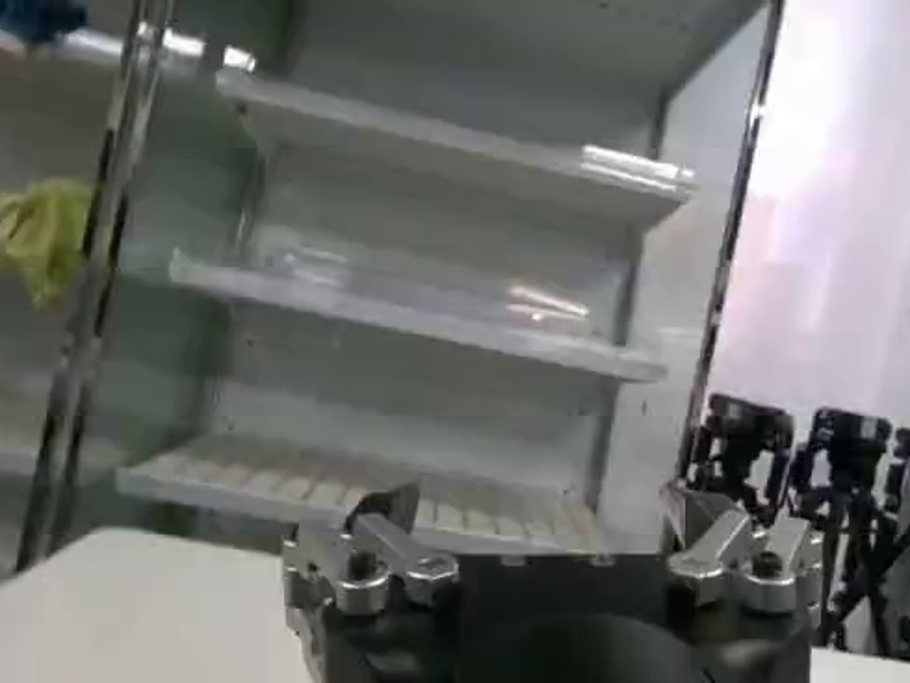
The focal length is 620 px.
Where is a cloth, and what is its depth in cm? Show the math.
Location: (34, 247)
Edge pixels: (28, 288), (49, 180)
Span in pixels = √((49 − 28)² + (288 − 180)²) = 110 px
True span ≈ 17.9 cm
Distance = focal length × true span ÷ span in pixels = 620 × 17.9 ÷ 110 = 100.9 cm
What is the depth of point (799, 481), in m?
1.284
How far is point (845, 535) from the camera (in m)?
1.382
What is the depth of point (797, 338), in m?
1.773
